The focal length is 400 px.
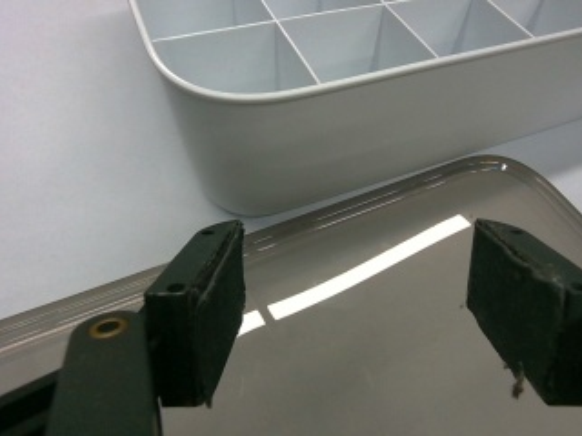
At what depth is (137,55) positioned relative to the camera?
267 mm

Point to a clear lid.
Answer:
(377,362)

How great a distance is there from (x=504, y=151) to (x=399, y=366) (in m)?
0.146

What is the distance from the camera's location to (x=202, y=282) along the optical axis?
0.246ft

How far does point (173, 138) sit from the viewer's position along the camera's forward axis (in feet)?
0.737

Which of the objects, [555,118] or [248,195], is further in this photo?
[555,118]

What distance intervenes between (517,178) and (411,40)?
0.314 ft

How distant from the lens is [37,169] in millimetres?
211

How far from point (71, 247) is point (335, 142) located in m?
0.127

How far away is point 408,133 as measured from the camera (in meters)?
0.171

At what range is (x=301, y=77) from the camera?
0.589 ft

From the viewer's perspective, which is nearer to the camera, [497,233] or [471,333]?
[497,233]

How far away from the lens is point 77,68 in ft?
0.847

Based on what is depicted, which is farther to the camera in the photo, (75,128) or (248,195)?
(75,128)

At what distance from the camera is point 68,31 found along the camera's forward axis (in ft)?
0.921

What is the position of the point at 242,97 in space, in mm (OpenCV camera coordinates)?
(-15, -38, 125)

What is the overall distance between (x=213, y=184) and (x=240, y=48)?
71 mm

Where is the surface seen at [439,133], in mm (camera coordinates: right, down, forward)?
(71, -40, 182)
